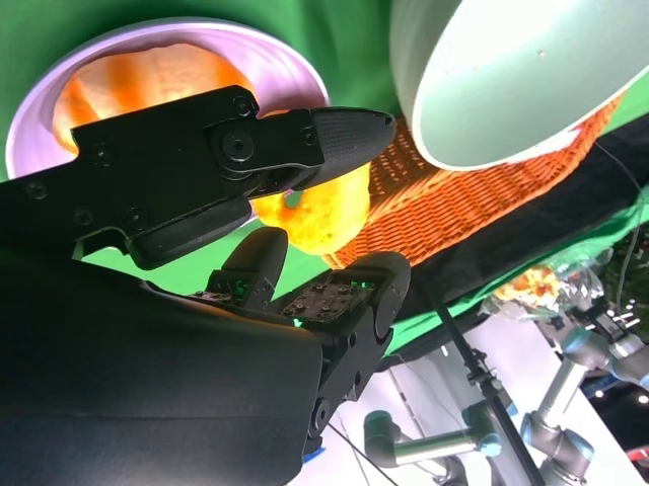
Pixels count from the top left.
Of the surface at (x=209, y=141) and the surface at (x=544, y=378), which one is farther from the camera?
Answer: the surface at (x=544, y=378)
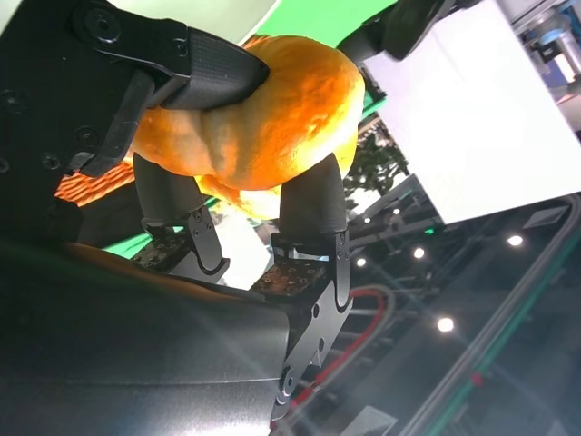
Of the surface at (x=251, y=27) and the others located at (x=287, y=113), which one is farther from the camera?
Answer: the surface at (x=251, y=27)
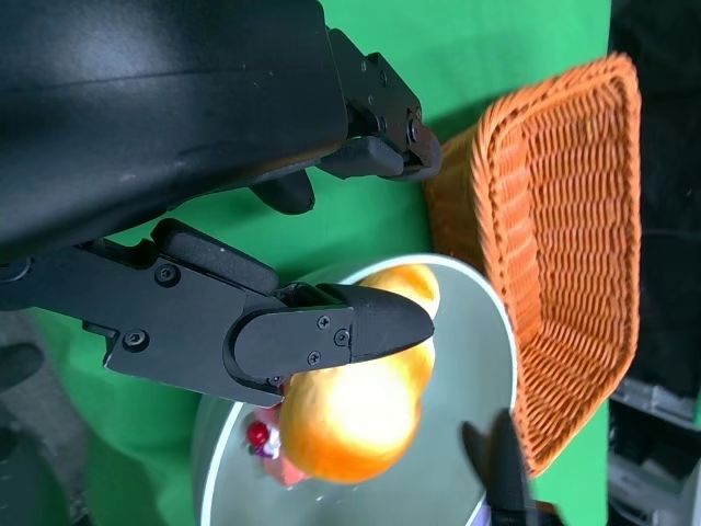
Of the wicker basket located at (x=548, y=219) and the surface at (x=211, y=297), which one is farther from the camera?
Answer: the wicker basket located at (x=548, y=219)
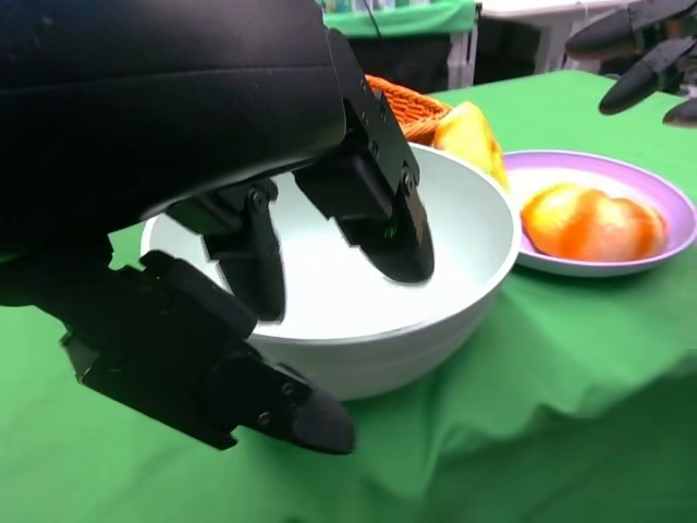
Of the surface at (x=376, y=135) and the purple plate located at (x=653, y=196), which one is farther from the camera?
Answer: the purple plate located at (x=653, y=196)
